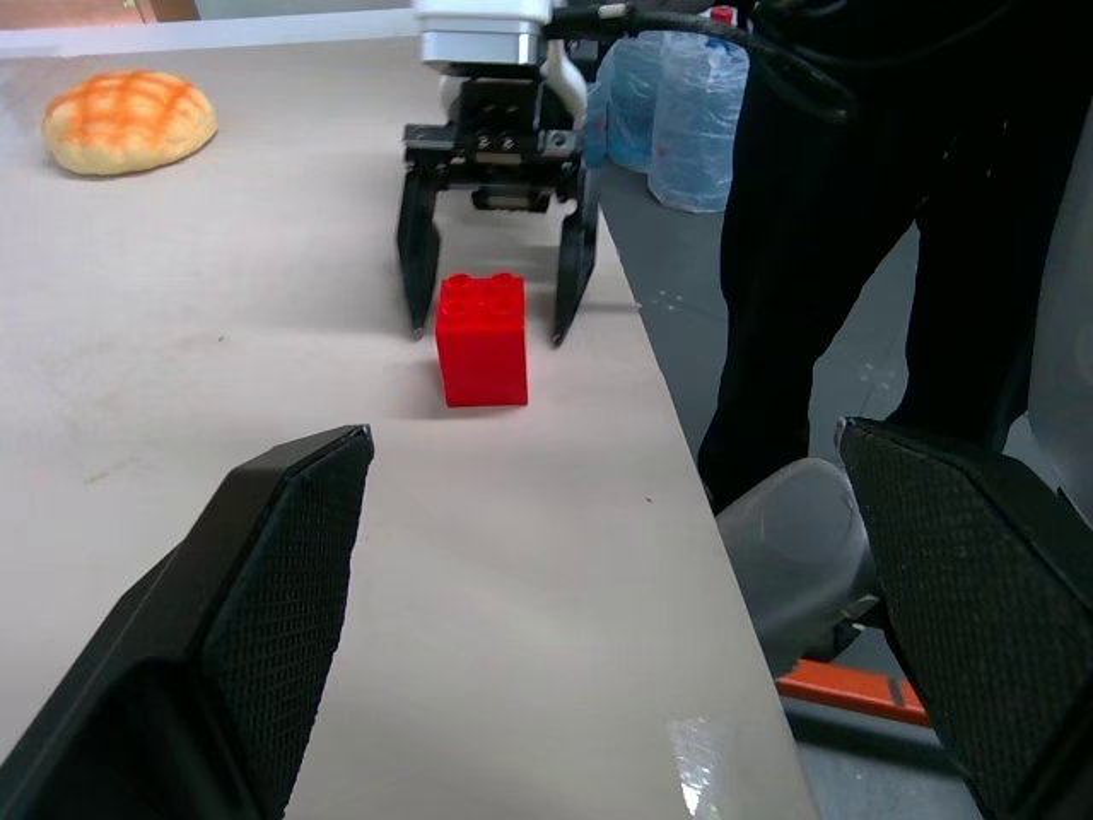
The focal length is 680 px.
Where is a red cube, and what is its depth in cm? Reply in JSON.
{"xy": [480, 339], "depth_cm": 22.2}
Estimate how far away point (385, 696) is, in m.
0.161
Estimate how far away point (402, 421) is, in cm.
23.7
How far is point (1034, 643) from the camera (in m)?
0.062
